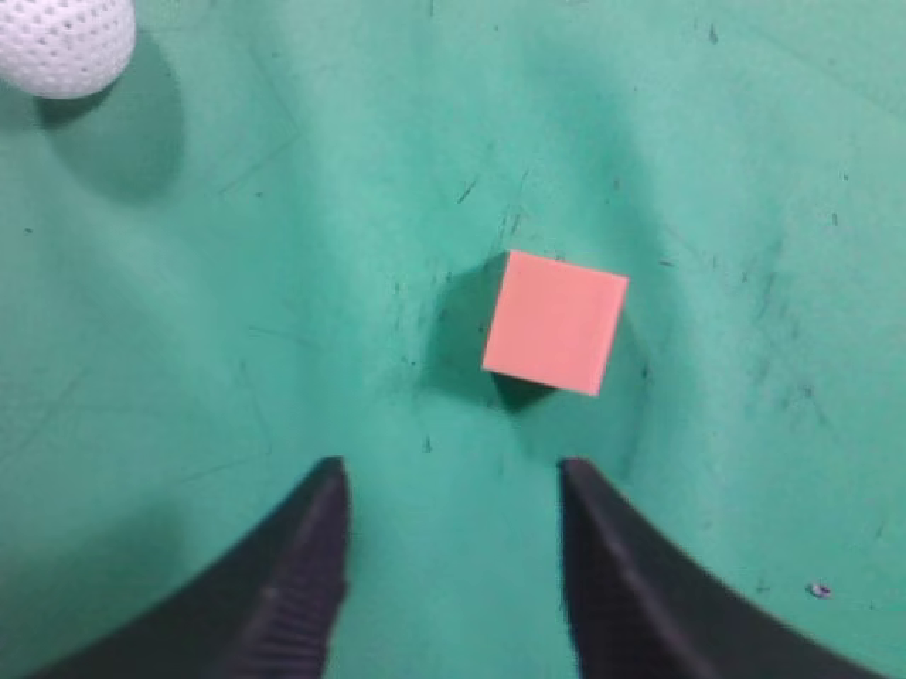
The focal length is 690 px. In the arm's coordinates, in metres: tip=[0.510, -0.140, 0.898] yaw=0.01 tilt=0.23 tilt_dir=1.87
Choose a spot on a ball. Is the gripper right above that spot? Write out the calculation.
Ball: pixel (64, 43)
Spot straight below the gripper: (463, 344)
Gap right in the image ~ -0.094 m
Gap up in the image ~ 0.079 m
Image right, in the arm's axes = (cos(yaw), sin(yaw)) = (cos(0.01), sin(0.01)) = (1.000, 0.010)
Image up, in the arm's axes = (-sin(yaw), cos(yaw)) = (-0.010, 1.000)
Move = gap right * image right + gap up * image up = -0.094 * (1.000, 0.010) + 0.079 * (-0.010, 1.000) = (-0.095, 0.078) m
Goal = tip + move = (0.510, -0.140) + (-0.095, 0.078) = (0.415, -0.062) m
Distance to move = sqrt((-0.095)**2 + 0.078**2) = 0.123 m
Lined up (within 0.02 m)? 0.123 >= 0.02, so no
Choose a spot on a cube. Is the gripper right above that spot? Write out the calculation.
Cube: pixel (555, 320)
Spot straight below the gripper: (463, 344)
Gap right in the image ~ 0.023 m
Gap up in the image ~ 0.014 m
Image right, in the arm's axes = (cos(yaw), sin(yaw)) = (cos(0.01), sin(0.01)) = (1.000, 0.010)
Image up, in the arm's axes = (-sin(yaw), cos(yaw)) = (-0.010, 1.000)
Move = gap right * image right + gap up * image up = 0.023 * (1.000, 0.010) + 0.014 * (-0.010, 1.000) = (0.023, 0.014) m
Goal = tip + move = (0.510, -0.140) + (0.023, 0.014) = (0.533, -0.126) m
Distance to move = sqrt(0.023**2 + 0.014**2) = 0.027 m
Lined up (within 0.02 m)? 0.027 >= 0.02, so no
